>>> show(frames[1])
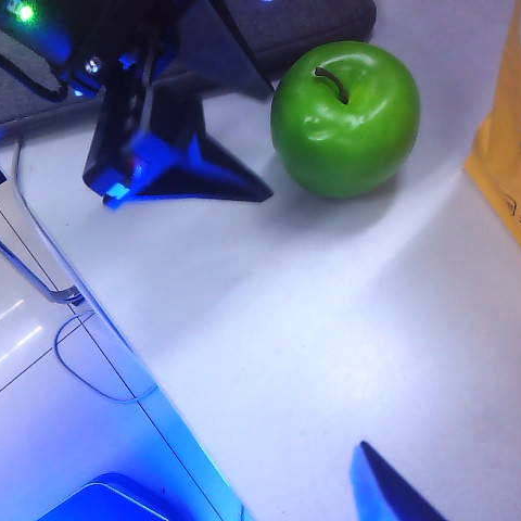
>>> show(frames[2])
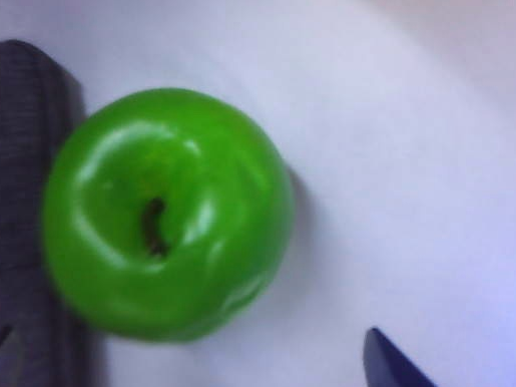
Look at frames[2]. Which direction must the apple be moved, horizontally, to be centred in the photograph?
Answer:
Right
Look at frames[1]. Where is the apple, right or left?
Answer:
Right
